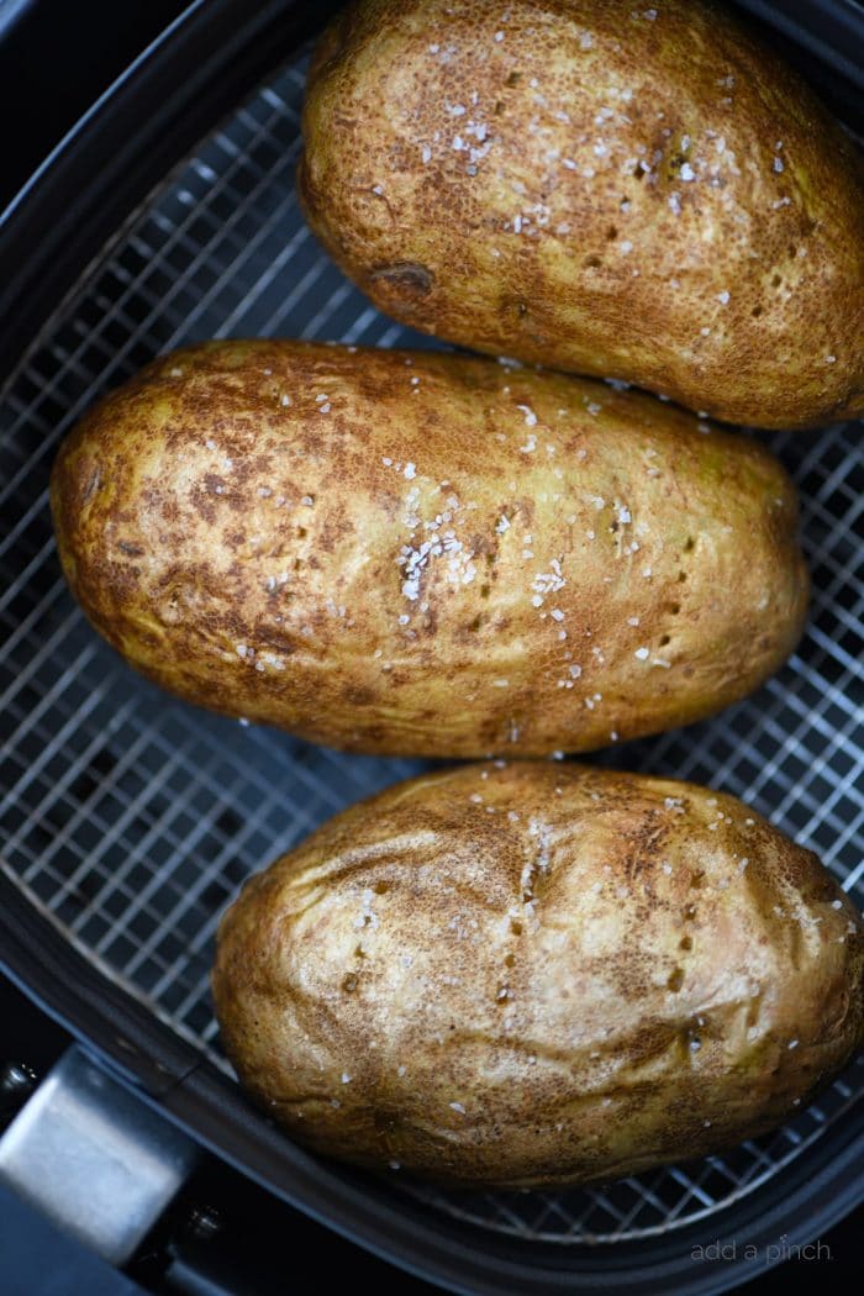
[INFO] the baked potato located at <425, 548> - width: 2.6 in
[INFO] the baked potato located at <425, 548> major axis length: 5.0 in
